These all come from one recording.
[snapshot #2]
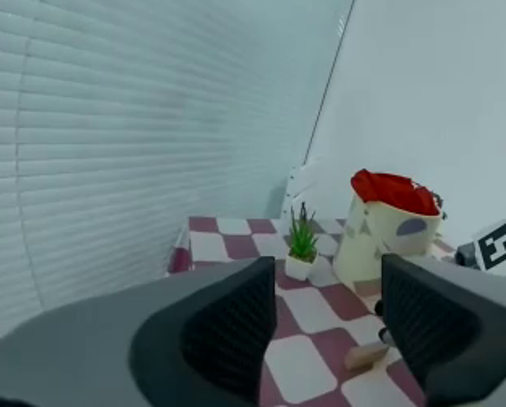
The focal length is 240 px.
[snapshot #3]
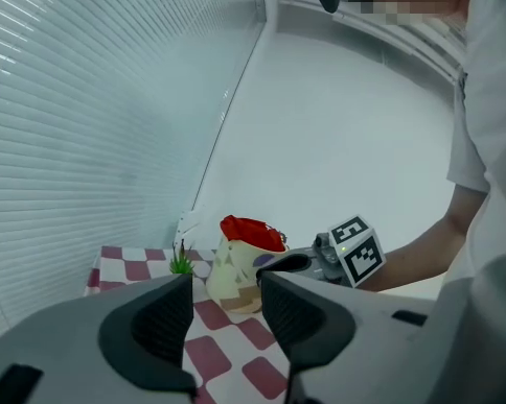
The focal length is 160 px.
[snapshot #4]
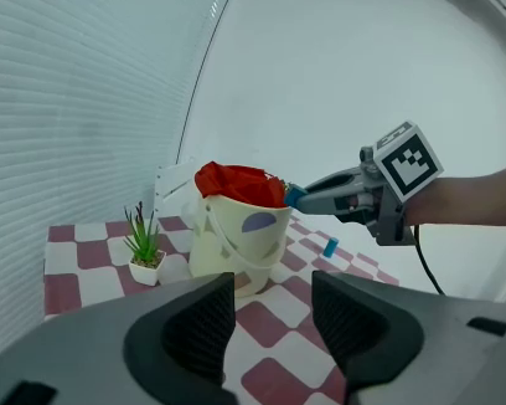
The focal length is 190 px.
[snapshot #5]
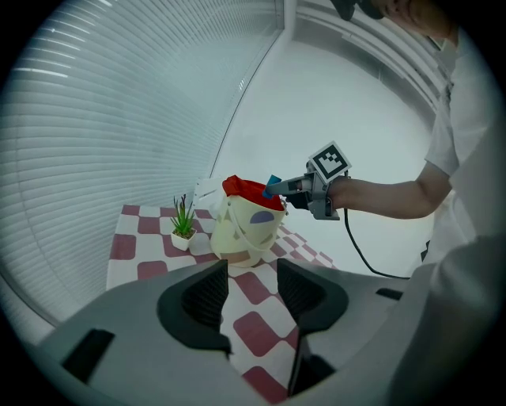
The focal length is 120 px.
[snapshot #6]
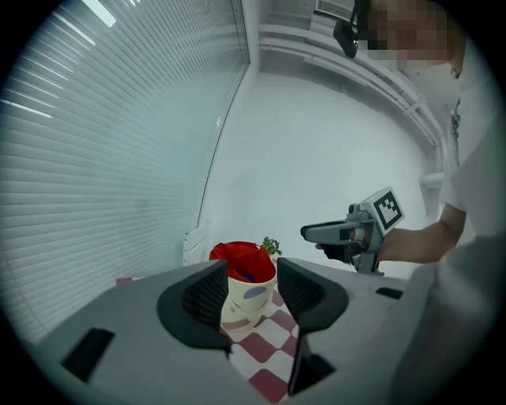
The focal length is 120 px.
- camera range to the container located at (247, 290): 223 mm
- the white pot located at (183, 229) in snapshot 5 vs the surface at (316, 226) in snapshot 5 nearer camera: The white pot located at (183, 229) in snapshot 5
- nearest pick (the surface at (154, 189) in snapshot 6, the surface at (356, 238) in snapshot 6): The surface at (356, 238) in snapshot 6
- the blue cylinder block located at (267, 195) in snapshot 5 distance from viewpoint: 304 mm
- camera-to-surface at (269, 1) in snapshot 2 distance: 475 mm
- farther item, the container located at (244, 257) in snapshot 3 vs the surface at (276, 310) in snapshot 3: The container located at (244, 257) in snapshot 3
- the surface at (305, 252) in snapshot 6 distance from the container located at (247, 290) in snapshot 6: 915 mm
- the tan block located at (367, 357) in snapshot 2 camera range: 285 mm
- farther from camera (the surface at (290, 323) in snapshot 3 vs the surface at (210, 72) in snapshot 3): The surface at (210, 72) in snapshot 3
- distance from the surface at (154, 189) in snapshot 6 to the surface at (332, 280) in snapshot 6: 583 mm
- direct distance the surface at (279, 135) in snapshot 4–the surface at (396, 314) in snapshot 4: 1032 mm
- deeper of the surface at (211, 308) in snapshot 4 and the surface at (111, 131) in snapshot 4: The surface at (111, 131) in snapshot 4
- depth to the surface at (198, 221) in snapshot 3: 992 mm
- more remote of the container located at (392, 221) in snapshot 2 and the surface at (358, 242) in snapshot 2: The surface at (358, 242) in snapshot 2
